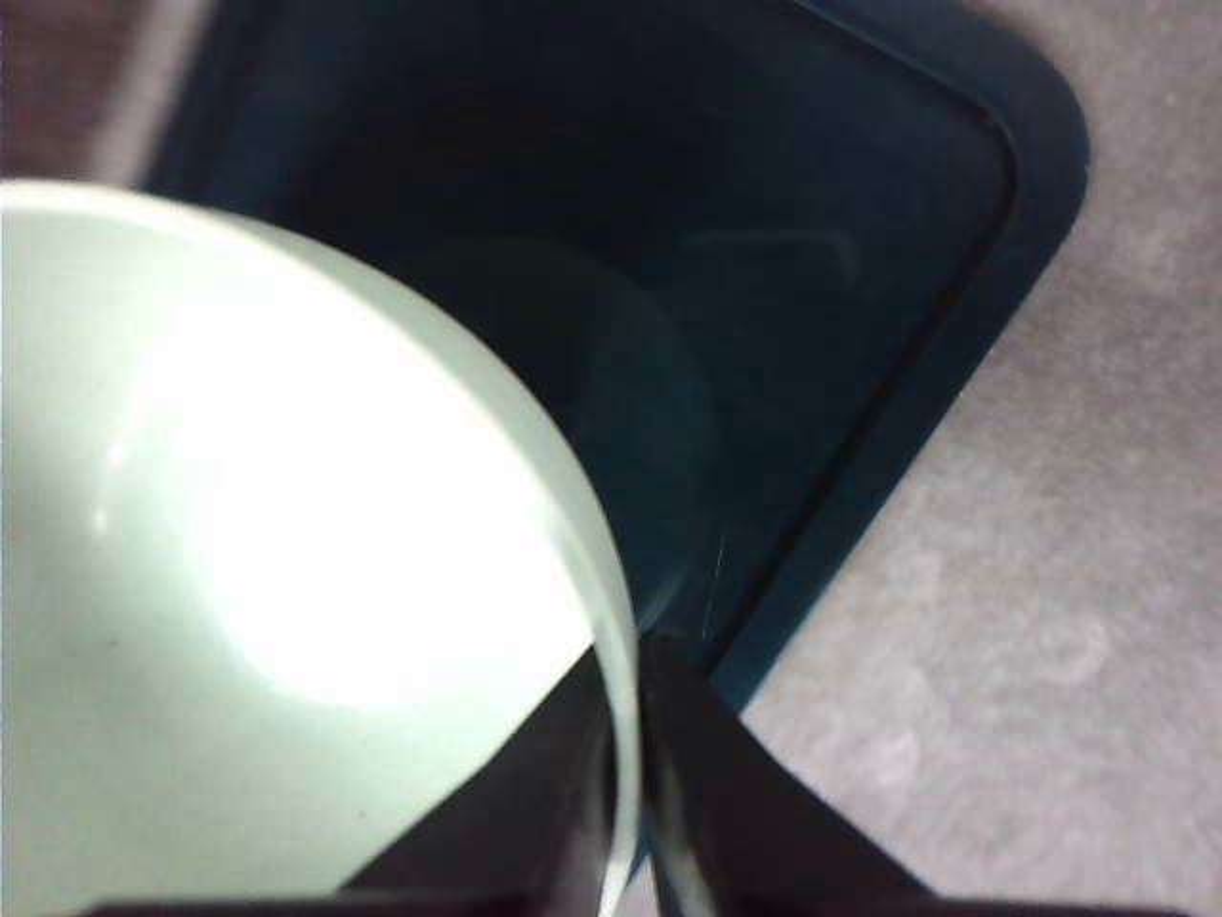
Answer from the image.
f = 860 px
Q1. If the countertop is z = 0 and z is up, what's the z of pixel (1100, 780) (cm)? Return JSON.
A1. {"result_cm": 0.0}

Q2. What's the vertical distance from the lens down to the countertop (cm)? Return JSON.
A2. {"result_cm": 17.0}

